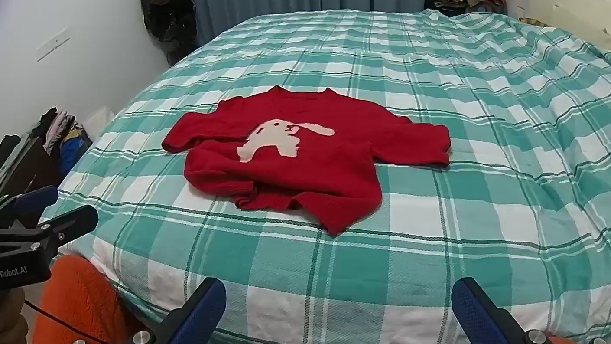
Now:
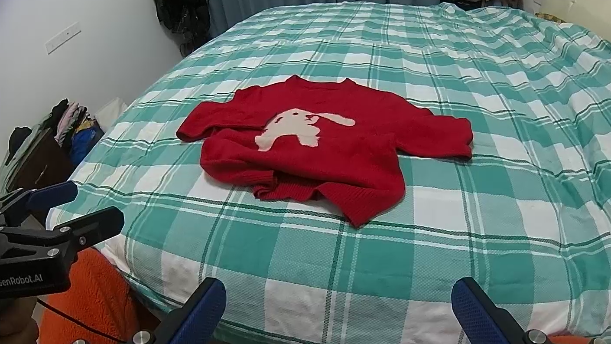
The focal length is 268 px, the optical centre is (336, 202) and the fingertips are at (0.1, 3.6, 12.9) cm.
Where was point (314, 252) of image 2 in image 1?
[292, 259]
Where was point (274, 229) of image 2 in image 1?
[254, 238]
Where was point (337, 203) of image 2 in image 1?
[315, 211]
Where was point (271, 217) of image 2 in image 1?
[251, 226]
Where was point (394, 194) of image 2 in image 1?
[371, 201]
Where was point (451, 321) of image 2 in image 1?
[429, 324]
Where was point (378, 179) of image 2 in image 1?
[355, 187]
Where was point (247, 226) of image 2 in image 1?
[229, 235]
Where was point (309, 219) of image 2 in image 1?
[288, 228]
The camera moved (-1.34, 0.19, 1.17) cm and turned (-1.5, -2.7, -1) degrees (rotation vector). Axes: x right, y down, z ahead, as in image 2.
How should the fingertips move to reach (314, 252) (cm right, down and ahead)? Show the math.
In image 1: (292, 259)
Lens distortion: small
Without the rotation = (292, 259) rotated by (1.5, 2.7, 1) degrees = (304, 251)
Parallax in x = 304 − 314 = -10 px
Pixels from centre = 304 − 336 = -32 px
Depth = (focal length × move right − pixels from centre × move ahead) ÷ parallax = (268 × (-1.34) − (-32) × 1.17) ÷ (-10) = (-359.12 − (-37.44)) ÷ (-10) = -321.68 ÷ (-10) = 32.2 cm
Right of the camera = (x − centre x) × depth ÷ focal length = (314 − 336) × 32.2 ÷ 268 = -2.6 cm
Down from the camera = (y − centre y) × depth ÷ focal length = (252 − 202) × 32.2 ÷ 268 = 6.0 cm
Offset = (right, down, depth) − fingertips = (-2.6, 6.0, 32.2) − (0.1, 3.6, 12.9) = (-2.7, 2.4, 19.3) cm
Would closing now pinch that exact spot? no
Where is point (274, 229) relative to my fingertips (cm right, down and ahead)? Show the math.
In image 1: (254, 238)
Lens distortion: small
Without the rotation = (254, 238) rotated by (1.5, 2.7, 1) degrees = (267, 229)
Parallax in x = 267 − 274 = -7 px, too small to triangulate
Depth by eye ≈ 33.9 cm
Right of the camera ≈ -8.1 cm
Down from the camera ≈ 3.5 cm
Offset = (right, down, depth) − fingertips = (-8.1, 3.5, 33.9) − (0.1, 3.6, 12.9) = (-8.2, -0.1, 21.0) cm
Would closing now pinch that exact spot? no
